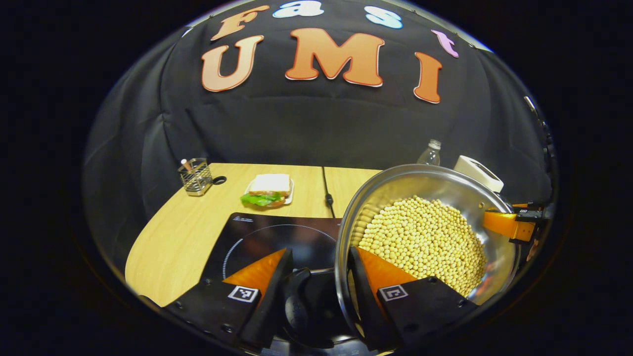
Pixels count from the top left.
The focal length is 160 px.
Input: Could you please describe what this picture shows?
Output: A wide-angle view from a gripper shows a wooden table with a sandwich, a black cooktop and a metal bowl of soybeans, in front of a dark curtain with colourful letters on it.
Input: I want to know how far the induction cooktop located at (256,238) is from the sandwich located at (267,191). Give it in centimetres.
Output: about 16.4 centimetres
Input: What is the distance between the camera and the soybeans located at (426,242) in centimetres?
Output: about 15.4 centimetres
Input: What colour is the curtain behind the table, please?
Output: Black or dark grey
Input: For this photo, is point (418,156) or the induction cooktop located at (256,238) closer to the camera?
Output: the induction cooktop located at (256,238)
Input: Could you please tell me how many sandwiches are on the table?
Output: There is one sandwich on the table.
